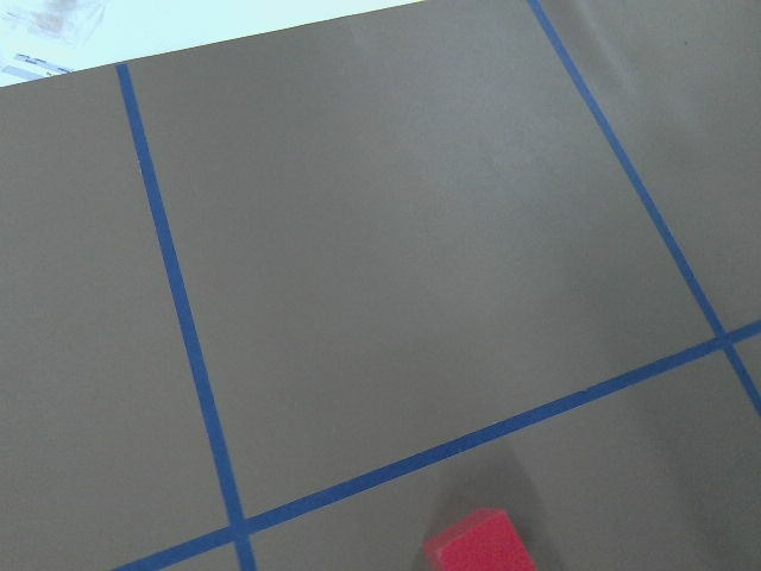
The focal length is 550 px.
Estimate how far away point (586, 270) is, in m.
0.462
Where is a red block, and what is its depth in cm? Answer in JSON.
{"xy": [484, 541], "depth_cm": 33.7}
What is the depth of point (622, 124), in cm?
51.7
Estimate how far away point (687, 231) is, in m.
0.486
